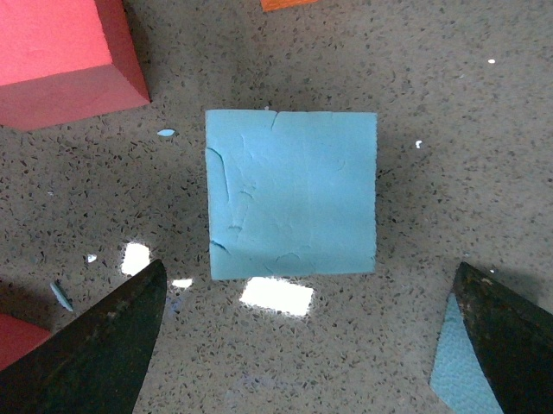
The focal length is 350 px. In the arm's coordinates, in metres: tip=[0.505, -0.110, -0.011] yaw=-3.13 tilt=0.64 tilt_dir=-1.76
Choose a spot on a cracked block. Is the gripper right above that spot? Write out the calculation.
Cracked block: at (292, 204)
Going straight down, the gripper lands at: (294, 269)
Gap right in the picture ≈ -0.002 m
Gap up in the picture ≈ 0.023 m
Picture right, in the arm's axes = (cos(yaw), sin(yaw)) = (cos(-3.13), sin(-3.13)) = (-1.000, -0.012)
Picture up, in the arm's axes = (-sin(yaw), cos(yaw)) = (0.012, -1.000)
Move = gap right × picture right + gap up × picture up = -0.002 × (-1.000, -0.012) + 0.023 × (0.012, -1.000) = (0.002, -0.023) m
Target = tip + move = (0.505, -0.110) + (0.002, -0.023) = (0.507, -0.133) m
Length of the move = √(0.002² + (-0.023)²) = 0.023 m
Lined up (within 0.02 m)? 0.023 ≥ 0.02, so no
